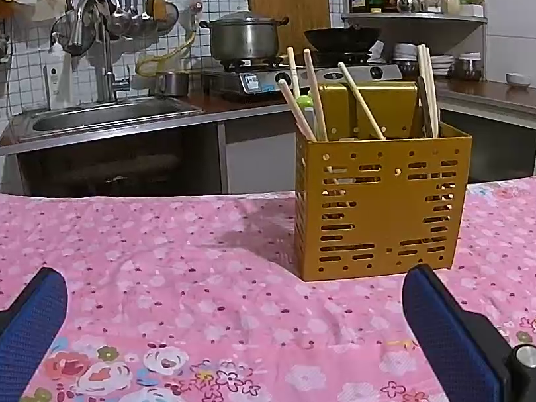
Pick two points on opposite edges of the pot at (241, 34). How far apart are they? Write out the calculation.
Physical size ≈ 17.4 cm
Opposite edges: (243, 10), (246, 60)
Size in the image = √((246 - 243)² + (60 - 10)²) = 50 px
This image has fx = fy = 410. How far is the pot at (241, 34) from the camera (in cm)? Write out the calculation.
Distance from the camera = focal length · physical size / size in the image = 410 · 17.4 / 50 = 142.7 cm
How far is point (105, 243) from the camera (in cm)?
42.5
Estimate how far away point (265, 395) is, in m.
0.227
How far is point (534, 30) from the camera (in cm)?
143.4
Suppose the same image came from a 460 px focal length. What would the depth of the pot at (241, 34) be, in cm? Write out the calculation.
Distance from the camera = focal length · physical size / size in the image = 460 · 17.4 / 50 = 160.1 cm
